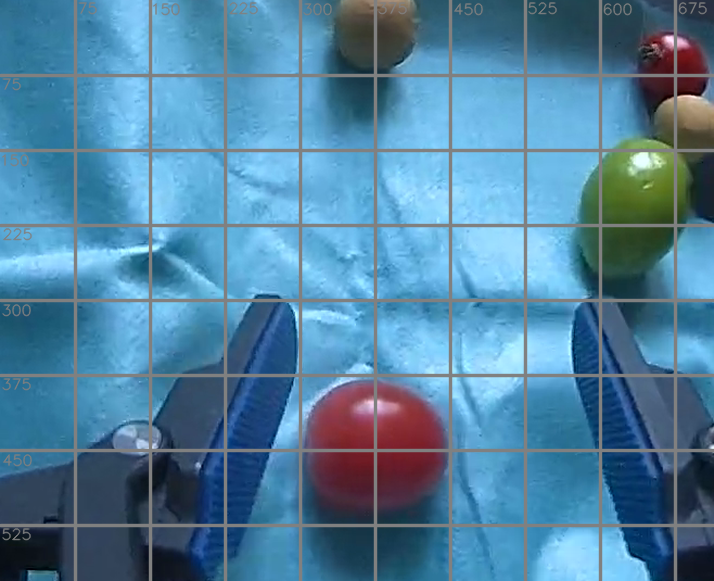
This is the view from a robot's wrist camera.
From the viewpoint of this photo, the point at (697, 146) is 21 cm away.
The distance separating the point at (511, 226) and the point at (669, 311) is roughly 6 cm.
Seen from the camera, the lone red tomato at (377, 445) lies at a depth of 14 cm.
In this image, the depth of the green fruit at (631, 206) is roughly 18 cm.
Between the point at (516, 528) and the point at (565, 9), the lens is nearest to the point at (516, 528).
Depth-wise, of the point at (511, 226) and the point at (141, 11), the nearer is the point at (141, 11).
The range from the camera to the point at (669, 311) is 20 cm.
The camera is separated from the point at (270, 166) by 18 cm.
